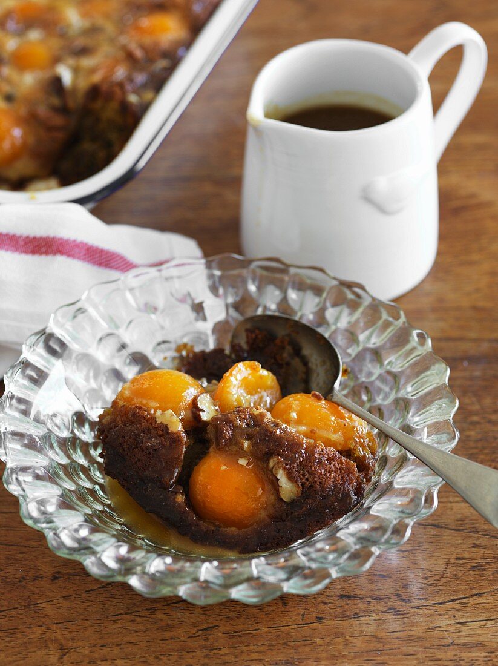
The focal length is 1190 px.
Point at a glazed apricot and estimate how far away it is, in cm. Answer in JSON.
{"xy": [163, 392], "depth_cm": 42.8}
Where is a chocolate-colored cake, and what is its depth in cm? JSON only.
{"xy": [247, 444], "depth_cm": 40.6}
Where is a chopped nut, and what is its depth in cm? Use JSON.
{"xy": [284, 481], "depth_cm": 40.3}
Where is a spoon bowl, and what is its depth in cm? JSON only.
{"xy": [307, 345], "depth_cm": 46.9}
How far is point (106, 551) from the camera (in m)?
0.388
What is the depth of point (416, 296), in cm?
53.3
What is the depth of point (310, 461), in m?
0.403
